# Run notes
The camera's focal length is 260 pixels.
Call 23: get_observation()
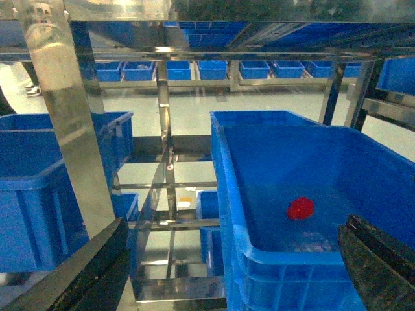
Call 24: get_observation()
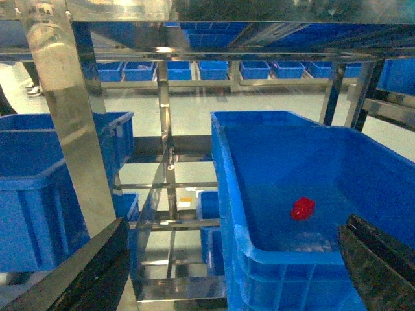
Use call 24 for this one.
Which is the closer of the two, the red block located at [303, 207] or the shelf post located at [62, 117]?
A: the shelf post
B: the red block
A: the shelf post
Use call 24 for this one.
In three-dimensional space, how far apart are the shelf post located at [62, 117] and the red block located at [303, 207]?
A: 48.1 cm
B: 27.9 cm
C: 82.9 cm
A: 48.1 cm
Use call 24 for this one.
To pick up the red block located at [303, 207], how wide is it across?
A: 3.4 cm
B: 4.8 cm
B: 4.8 cm
